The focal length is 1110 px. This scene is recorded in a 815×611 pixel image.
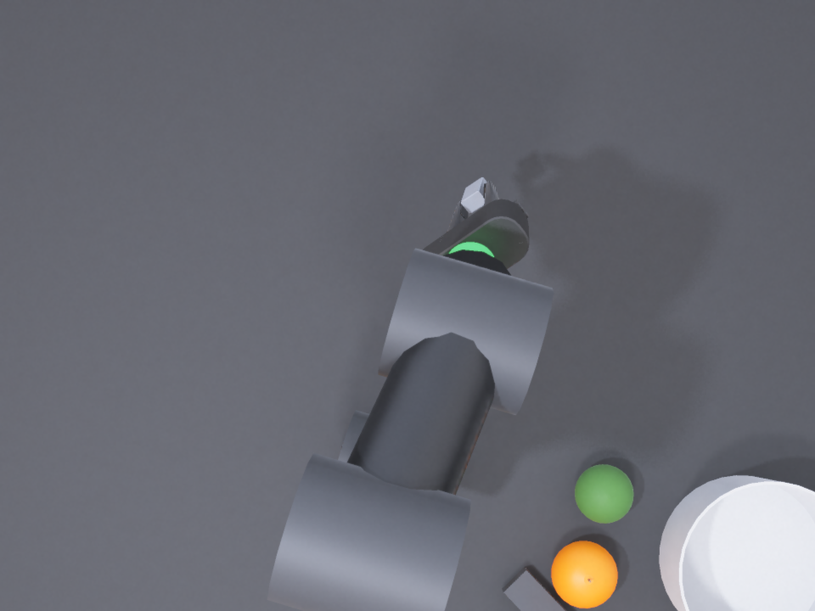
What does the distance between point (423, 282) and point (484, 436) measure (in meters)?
0.51

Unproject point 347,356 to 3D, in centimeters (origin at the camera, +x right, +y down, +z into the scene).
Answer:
(-7.1, 6.1, 132.0)

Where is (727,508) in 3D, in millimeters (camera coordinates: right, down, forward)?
(375, 238, 1296)

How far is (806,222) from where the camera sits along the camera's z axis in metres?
1.32

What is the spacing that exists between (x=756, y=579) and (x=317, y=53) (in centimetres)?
81.2

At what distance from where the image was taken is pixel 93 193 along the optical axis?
133.8 cm

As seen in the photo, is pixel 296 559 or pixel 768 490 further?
pixel 768 490

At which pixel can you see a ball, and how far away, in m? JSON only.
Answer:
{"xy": [604, 494], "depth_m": 1.238}

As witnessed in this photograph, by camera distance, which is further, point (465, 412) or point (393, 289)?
point (393, 289)

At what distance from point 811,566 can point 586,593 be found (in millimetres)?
278

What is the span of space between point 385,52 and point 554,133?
0.749 feet

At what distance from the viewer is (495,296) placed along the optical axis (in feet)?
2.73

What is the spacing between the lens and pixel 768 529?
1294 millimetres

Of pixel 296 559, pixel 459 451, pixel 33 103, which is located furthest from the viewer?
pixel 33 103

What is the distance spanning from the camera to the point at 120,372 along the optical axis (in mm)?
1323

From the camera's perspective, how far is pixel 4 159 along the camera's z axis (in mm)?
1343

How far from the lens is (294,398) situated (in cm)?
131.7

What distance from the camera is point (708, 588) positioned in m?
1.29
